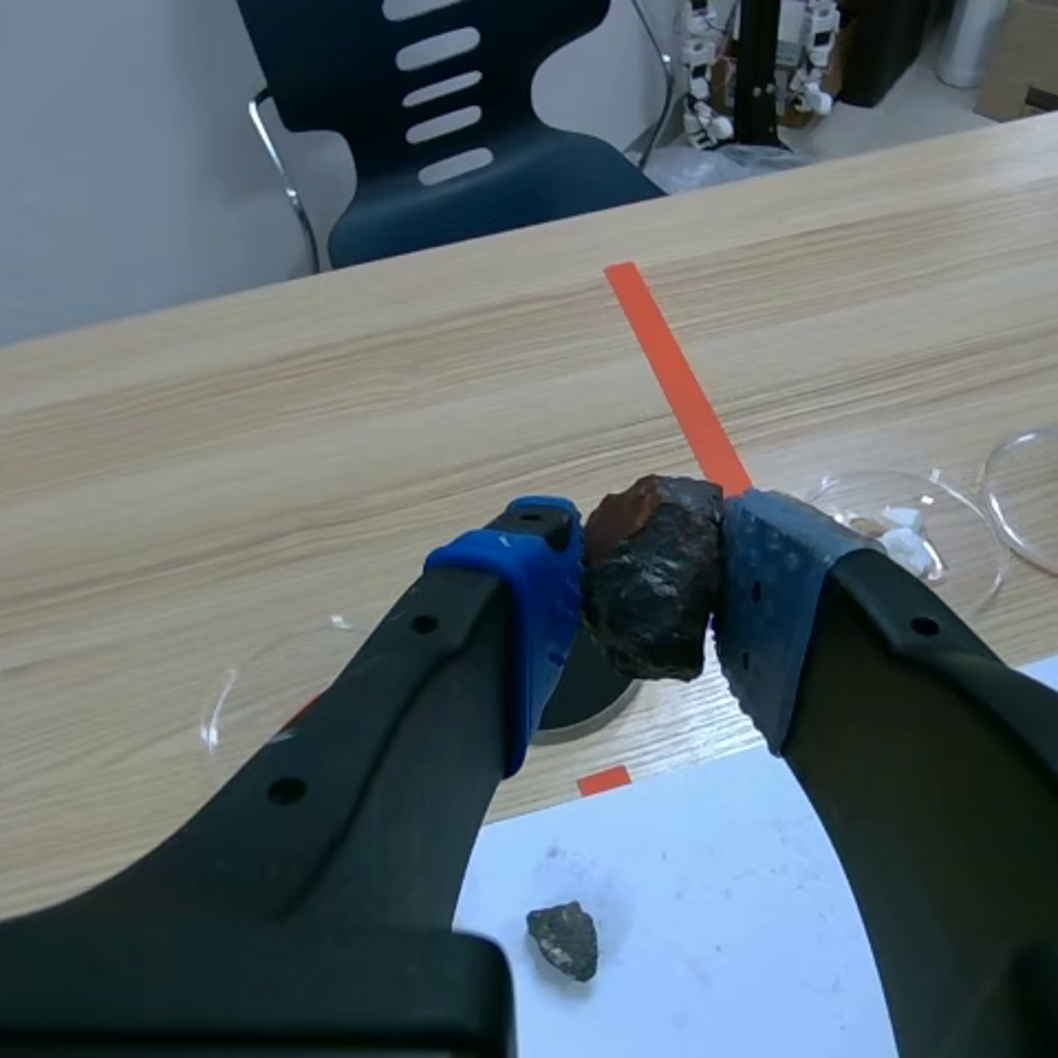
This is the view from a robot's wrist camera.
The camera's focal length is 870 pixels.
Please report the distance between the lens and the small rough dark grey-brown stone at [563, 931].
286 mm

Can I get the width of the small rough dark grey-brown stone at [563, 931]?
19 mm

